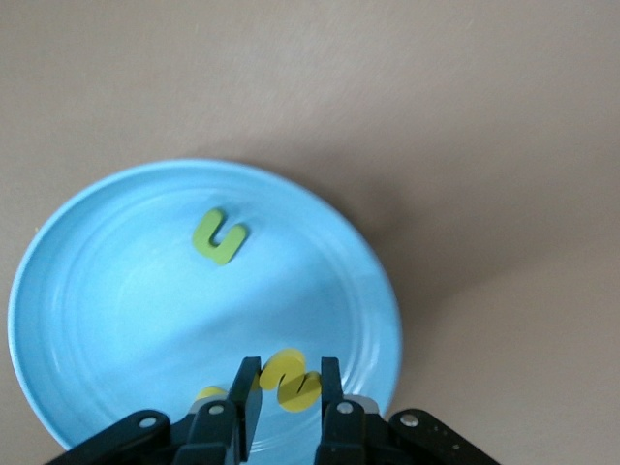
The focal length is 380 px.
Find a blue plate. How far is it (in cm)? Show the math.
Position in the image: (128, 322)
Endpoints: (9, 317), (383, 273)
Size in the image = sqrt((383 - 9)^2 + (317 - 273)^2) = 377 px
Real size ≈ 18.6 cm
Distance = focal length * real size / size in the image = 380 * 18.6 / 377 = 18.7 cm
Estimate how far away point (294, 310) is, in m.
0.205
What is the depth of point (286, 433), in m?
0.220
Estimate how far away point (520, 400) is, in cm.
22.8
